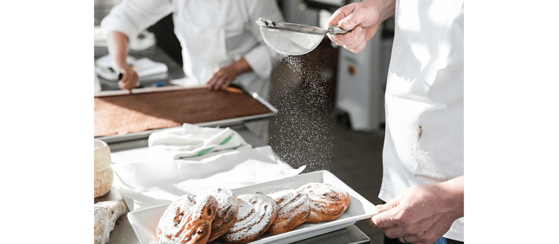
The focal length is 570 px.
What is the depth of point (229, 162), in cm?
155.9
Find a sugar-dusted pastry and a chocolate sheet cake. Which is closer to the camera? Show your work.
Sugar-dusted pastry: pixel (251, 219), depth ≈ 111.9 cm
Chocolate sheet cake: pixel (170, 108), depth ≈ 191.6 cm
Comparison: 111.9 < 191.6
Closer: sugar-dusted pastry
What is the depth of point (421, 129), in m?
1.323
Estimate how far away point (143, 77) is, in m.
2.178
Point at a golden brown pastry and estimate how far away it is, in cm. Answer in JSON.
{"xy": [224, 212], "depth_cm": 110.2}
